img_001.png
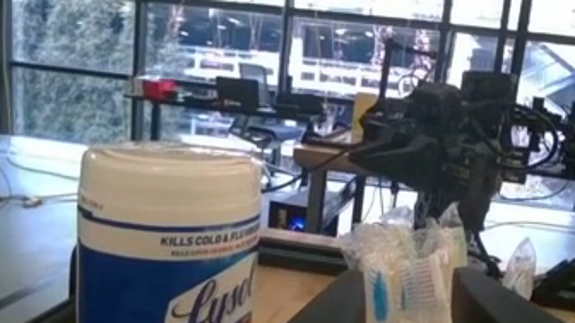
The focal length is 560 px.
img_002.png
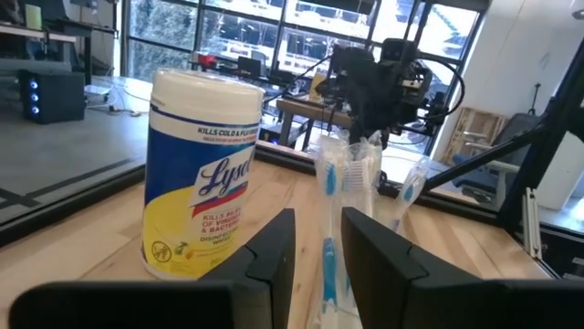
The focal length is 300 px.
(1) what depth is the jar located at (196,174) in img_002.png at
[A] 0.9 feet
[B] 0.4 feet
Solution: A
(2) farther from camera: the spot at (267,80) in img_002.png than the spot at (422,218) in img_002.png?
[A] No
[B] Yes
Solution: B
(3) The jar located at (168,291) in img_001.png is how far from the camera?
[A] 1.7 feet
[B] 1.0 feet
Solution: B
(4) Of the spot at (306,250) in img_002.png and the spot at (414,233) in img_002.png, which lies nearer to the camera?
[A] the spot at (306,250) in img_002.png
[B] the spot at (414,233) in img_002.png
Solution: A
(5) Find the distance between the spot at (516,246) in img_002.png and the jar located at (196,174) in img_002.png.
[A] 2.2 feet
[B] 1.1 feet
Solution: A
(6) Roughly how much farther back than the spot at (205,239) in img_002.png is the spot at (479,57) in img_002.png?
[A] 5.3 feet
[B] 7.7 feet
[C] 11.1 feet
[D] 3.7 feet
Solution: C
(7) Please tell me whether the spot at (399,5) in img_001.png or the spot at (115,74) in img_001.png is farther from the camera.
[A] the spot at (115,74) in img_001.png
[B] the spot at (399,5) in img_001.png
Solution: A
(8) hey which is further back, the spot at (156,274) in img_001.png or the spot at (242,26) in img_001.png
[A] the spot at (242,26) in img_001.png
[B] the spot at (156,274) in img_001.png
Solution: A
